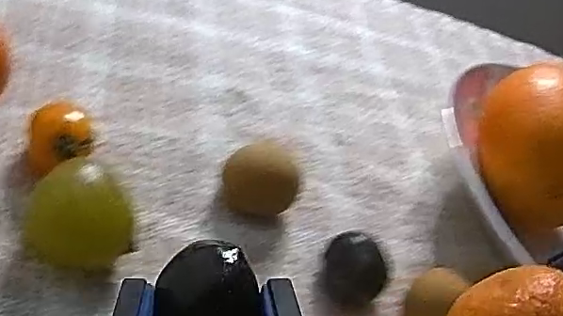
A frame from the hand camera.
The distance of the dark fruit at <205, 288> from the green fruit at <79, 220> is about 52 mm.
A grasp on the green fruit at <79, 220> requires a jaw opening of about 30 mm.
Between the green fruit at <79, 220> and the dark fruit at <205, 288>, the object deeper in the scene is the green fruit.
